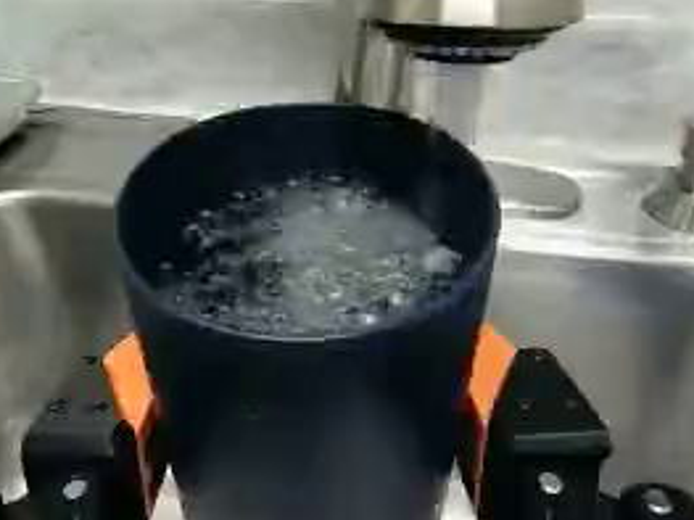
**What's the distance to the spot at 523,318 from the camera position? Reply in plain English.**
Seen from the camera, the spot at 523,318 lies at a depth of 0.390 metres.

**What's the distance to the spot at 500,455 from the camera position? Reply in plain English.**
Seen from the camera, the spot at 500,455 lies at a depth of 0.134 metres.

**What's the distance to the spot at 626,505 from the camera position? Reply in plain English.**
Seen from the camera, the spot at 626,505 lies at a depth of 0.129 metres.

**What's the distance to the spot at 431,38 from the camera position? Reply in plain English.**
Seen from the camera, the spot at 431,38 lies at a depth of 0.134 metres.

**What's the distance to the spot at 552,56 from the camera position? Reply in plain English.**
Seen from the camera, the spot at 552,56 lies at a depth of 0.422 metres.

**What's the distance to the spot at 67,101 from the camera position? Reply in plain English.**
Seen from the camera, the spot at 67,101 lies at a depth of 0.486 metres.

